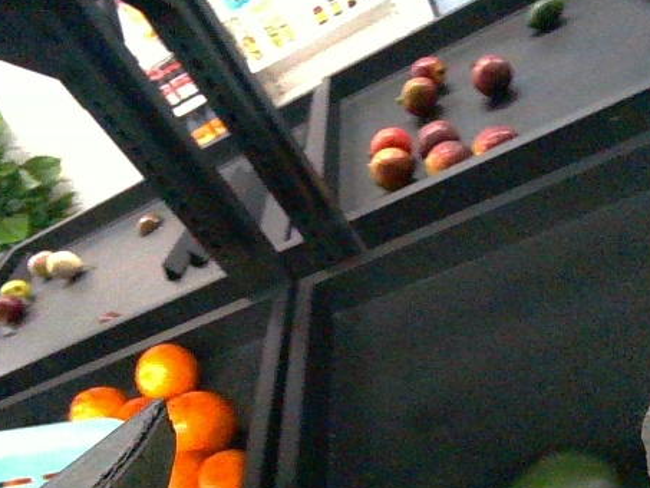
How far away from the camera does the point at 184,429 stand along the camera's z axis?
0.736m

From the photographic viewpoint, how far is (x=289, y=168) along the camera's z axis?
788 mm

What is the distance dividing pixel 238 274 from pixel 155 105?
0.927ft

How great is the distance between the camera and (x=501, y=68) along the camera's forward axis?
105.4 cm

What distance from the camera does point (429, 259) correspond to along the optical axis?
80.2 centimetres

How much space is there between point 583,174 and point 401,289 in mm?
287

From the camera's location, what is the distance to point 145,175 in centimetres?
81.3

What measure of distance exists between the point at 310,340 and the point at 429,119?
1.934 feet

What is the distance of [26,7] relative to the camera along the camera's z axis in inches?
25.65

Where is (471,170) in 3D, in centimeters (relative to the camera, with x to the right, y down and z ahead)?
(21.1, -10.5, 82.2)

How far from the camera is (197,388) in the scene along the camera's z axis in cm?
88.9

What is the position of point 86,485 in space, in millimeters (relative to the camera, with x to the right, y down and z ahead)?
(-32, 33, 75)

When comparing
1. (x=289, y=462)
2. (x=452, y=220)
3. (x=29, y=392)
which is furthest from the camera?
(x=29, y=392)

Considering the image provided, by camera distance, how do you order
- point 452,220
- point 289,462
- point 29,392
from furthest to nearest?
point 29,392
point 452,220
point 289,462

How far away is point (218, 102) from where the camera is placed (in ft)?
2.424

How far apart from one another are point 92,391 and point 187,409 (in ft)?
0.779

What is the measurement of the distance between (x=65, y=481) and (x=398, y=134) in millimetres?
1003

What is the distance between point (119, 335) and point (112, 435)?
1029 mm

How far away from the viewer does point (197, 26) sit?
697 millimetres

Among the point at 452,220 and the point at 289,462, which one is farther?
the point at 452,220

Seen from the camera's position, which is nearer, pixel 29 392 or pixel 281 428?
pixel 281 428

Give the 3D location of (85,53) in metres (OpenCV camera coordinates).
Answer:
(-0.292, -0.231, 0.724)
